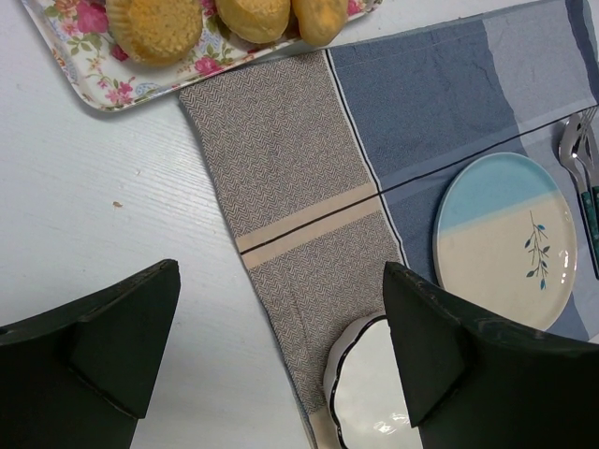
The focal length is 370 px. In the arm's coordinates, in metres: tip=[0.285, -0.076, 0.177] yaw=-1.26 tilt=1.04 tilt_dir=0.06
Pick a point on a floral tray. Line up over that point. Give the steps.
Floral tray: at (110, 83)
Spot straight below the gripper: (209, 267)
Offset right in the image: about -0.081 m
Offset up in the image: about 0.141 m
Image right, in the arm's axes = (cos(yaw), sin(yaw)) = (cos(-1.26), sin(-1.26)) = (0.306, -0.952)
Image up, in the arm's axes = (-sin(yaw), cos(yaw)) = (0.952, 0.306)
Move = offset right * image right + offset up * image up = -0.081 * (0.306, -0.952) + 0.141 * (0.952, 0.306) = (0.109, 0.120) m
Target = tip + move = (0.285, -0.076) + (0.109, 0.120) = (0.394, 0.044) m
Length of the move = sqrt(0.109^2 + 0.120^2) = 0.162 m
Lined up already (within 0.02 m)? 0.162 >= 0.02, so no
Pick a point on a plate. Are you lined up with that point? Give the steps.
Plate: at (504, 245)
Spot straight below the gripper: (209, 267)
Offset right in the image: about 0.317 m
Offset up in the image: about 0.022 m
Image right, in the arm's axes = (cos(yaw), sin(yaw)) = (cos(-1.26), sin(-1.26)) = (0.306, -0.952)
Image up, in the arm's axes = (-sin(yaw), cos(yaw)) = (0.952, 0.306)
Move = offset right * image right + offset up * image up = 0.317 * (0.306, -0.952) + 0.022 * (0.952, 0.306) = (0.118, -0.295) m
Target = tip + move = (0.285, -0.076) + (0.118, -0.295) = (0.403, -0.371) m
Length of the move = sqrt(0.118^2 + (-0.295)^2) = 0.318 m
Lined up (within 0.02 m)? 0.318 >= 0.02, so no
